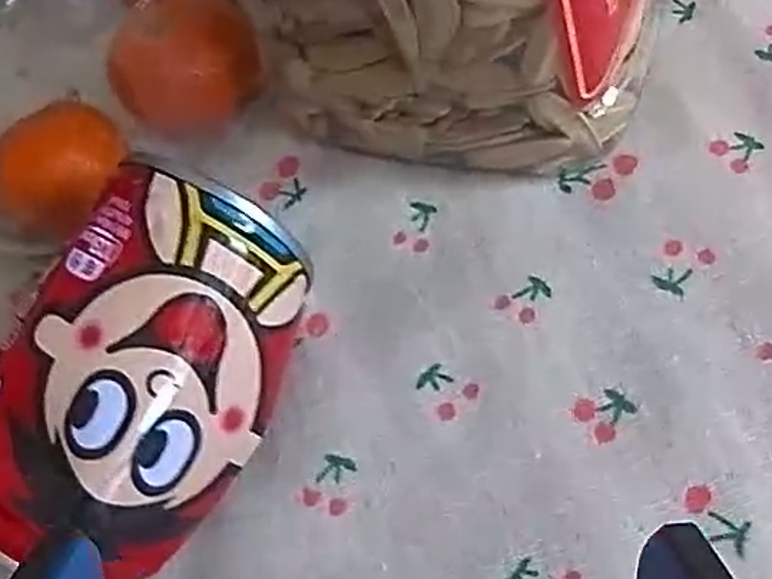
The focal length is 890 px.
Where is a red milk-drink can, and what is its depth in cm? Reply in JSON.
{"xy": [123, 403], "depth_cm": 16.0}
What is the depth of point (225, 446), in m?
0.175
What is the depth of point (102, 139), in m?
0.214
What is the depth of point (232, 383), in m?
0.174
